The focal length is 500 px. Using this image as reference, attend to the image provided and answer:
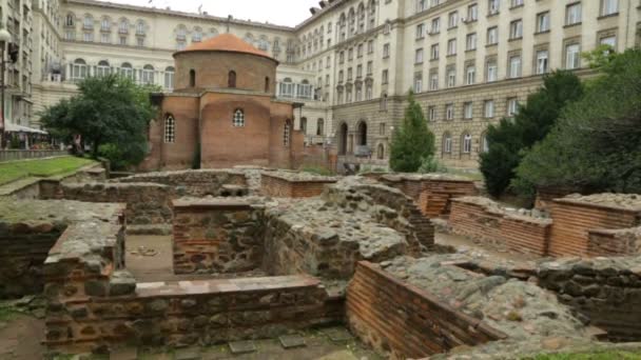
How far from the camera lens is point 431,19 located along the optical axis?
4241 centimetres

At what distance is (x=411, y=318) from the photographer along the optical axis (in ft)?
12.8

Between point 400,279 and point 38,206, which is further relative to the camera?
point 38,206

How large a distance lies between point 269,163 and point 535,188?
21130mm

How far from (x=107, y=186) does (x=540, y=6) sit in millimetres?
30645

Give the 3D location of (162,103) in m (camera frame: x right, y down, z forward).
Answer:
(-10.42, -5.05, 32.97)

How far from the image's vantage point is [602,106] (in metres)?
13.0

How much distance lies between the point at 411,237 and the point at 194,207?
3105 millimetres

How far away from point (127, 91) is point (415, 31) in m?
27.5

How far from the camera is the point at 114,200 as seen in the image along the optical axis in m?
11.2

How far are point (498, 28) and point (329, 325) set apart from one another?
3527cm

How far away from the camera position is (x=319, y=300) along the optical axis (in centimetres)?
499

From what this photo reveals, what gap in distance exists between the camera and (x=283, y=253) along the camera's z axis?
21.0 feet

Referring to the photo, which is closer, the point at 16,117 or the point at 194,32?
the point at 16,117

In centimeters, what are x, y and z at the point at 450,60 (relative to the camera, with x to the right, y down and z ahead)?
(1049, -964, 4019)

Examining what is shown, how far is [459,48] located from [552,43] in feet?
29.0

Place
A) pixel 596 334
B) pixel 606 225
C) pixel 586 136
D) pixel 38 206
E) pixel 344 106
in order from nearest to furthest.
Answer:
1. pixel 596 334
2. pixel 38 206
3. pixel 606 225
4. pixel 586 136
5. pixel 344 106

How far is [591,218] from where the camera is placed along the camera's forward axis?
28.2 ft

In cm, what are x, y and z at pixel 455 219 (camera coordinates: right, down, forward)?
(320, 93, 1179)

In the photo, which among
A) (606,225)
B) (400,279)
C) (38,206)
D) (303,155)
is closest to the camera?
(400,279)

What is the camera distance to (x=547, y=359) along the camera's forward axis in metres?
2.66

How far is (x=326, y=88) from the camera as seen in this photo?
2354 inches

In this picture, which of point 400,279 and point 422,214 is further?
point 422,214
